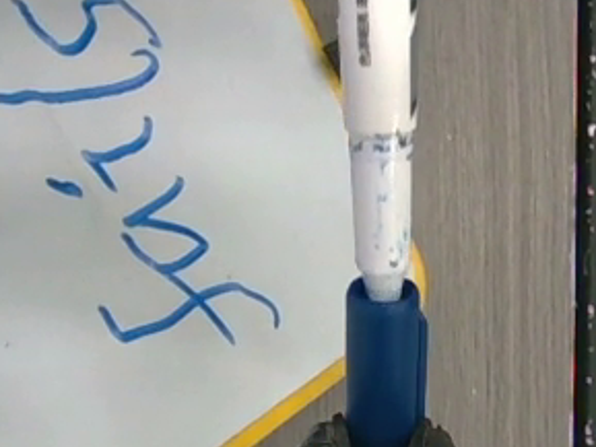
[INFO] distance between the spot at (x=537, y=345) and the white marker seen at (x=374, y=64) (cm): 31.2
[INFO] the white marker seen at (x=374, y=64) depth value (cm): 11.4
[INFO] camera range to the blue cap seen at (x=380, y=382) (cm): 13.1
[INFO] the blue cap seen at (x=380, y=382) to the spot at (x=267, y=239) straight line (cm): 19.0
